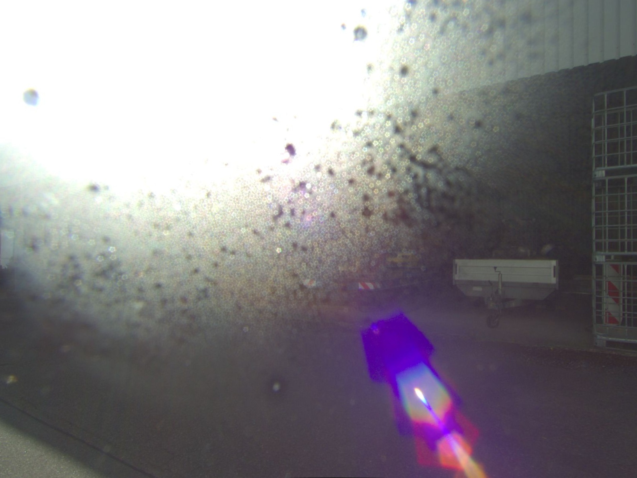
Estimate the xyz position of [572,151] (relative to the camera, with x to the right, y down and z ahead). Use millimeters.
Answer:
(8836, -2941, 13305)

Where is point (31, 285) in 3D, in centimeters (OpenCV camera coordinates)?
(-1109, 171, 1558)

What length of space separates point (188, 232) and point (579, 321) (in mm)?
20039

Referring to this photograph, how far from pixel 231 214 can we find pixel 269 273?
19982 millimetres

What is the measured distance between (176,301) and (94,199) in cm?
2150

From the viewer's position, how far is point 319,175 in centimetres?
1836

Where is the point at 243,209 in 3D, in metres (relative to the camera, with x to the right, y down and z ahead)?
(-4.79, -1.83, 25.40)

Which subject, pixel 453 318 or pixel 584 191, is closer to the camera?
pixel 453 318

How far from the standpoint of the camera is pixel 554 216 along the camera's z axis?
58.5ft

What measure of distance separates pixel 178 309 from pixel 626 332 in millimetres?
8677

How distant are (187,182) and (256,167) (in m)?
5.56

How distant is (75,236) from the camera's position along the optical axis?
708 inches

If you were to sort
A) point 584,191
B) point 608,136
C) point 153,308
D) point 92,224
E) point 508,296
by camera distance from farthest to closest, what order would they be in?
1. point 92,224
2. point 584,191
3. point 153,308
4. point 508,296
5. point 608,136

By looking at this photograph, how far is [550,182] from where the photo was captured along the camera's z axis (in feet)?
55.9

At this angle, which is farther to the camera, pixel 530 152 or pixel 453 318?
pixel 530 152

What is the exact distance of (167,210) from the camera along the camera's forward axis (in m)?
29.4

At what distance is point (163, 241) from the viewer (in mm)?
21539

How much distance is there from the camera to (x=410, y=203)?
71.6ft

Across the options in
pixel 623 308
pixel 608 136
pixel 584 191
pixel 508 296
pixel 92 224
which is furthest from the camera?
pixel 92 224

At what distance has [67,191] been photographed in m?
26.0

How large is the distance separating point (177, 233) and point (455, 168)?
15169mm

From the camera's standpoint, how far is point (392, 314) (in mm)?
8323

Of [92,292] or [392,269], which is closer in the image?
[392,269]
